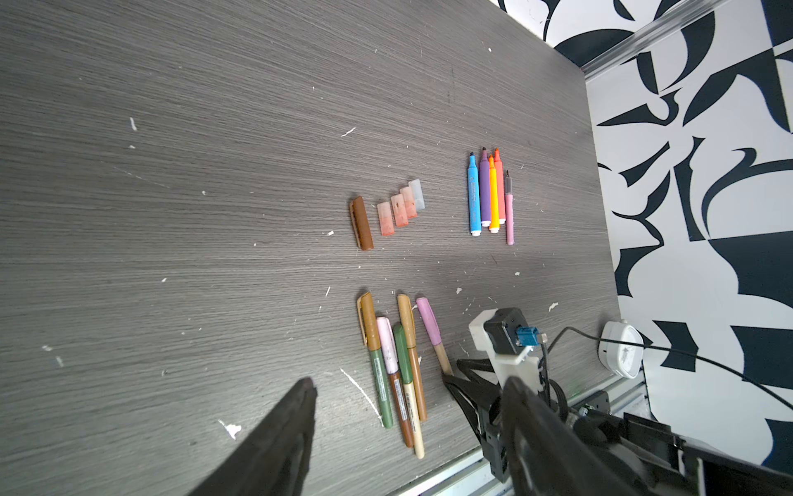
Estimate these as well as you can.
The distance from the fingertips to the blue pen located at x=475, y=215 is 34 cm.
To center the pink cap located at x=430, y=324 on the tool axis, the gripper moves 3 cm right and 16 cm down.
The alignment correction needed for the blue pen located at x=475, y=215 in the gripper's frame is 11 cm right and 7 cm down.
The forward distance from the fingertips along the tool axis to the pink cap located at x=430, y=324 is 20 cm.
